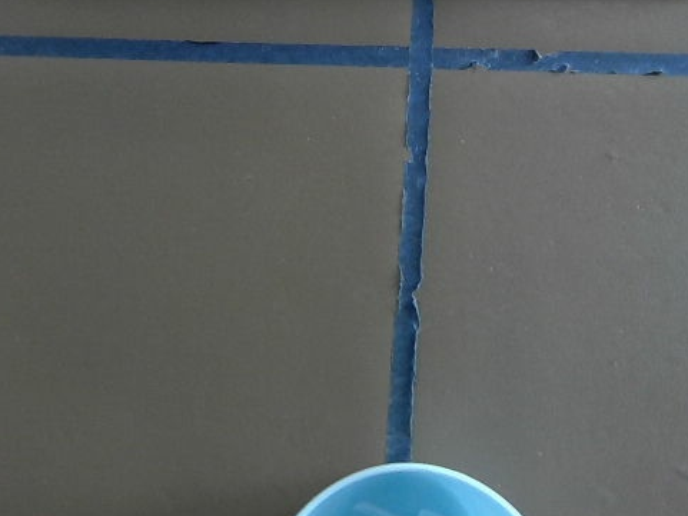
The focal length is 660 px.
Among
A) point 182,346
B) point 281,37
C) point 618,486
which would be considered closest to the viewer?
point 618,486

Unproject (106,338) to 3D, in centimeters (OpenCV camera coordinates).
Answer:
(-9.7, 3.3, 27.2)

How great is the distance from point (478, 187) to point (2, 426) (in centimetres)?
21.6

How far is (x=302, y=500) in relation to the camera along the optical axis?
0.833 feet

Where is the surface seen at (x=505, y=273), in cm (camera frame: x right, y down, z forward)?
(6.4, 0.6, 26.3)

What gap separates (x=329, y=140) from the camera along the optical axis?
0.917ft

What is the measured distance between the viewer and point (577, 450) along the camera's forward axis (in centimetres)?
24.8

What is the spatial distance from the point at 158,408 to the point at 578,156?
0.198m

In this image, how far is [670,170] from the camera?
0.265 meters

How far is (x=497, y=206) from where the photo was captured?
0.268 m

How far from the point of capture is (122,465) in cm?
26.2

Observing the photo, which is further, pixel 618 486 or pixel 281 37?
pixel 281 37

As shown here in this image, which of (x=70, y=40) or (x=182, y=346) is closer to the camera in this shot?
(x=182, y=346)

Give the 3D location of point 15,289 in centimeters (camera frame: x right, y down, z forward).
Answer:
(-13.8, 1.3, 28.0)

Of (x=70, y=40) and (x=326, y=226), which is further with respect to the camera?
(x=70, y=40)

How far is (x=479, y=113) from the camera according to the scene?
27.6 cm

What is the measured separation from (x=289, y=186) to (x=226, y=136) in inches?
1.41

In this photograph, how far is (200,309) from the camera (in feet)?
0.889

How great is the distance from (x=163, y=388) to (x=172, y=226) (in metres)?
0.066

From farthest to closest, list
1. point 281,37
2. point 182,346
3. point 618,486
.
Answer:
1. point 281,37
2. point 182,346
3. point 618,486

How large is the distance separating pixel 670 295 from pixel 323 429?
0.145 metres

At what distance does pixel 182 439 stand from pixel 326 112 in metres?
0.147

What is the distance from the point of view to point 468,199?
270mm
